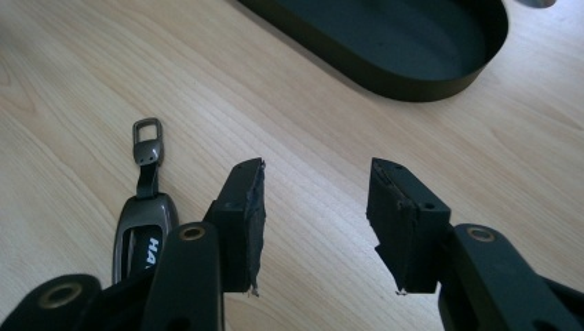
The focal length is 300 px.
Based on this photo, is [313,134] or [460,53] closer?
[313,134]

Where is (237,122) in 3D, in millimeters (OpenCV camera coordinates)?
(-43, -35, 242)

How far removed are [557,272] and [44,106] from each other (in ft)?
1.323

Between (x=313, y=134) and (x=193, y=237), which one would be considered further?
(x=313, y=134)

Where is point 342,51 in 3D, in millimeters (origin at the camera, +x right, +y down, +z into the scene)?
(41, -92, 242)

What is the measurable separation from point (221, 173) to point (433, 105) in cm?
18.3

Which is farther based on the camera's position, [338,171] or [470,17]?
[470,17]

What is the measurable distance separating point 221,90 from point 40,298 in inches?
8.66

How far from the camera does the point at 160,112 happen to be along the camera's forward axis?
0.244 meters

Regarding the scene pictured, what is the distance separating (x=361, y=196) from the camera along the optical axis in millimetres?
219

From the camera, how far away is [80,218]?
20.9cm

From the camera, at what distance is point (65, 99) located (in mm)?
248

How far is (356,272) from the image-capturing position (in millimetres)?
198

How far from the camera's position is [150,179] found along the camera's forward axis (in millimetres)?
207

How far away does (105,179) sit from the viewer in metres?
0.221

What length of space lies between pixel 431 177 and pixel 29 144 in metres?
0.311

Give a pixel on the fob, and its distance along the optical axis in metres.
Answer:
(145, 228), 0.189 metres

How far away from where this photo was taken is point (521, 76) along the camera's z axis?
26.4cm
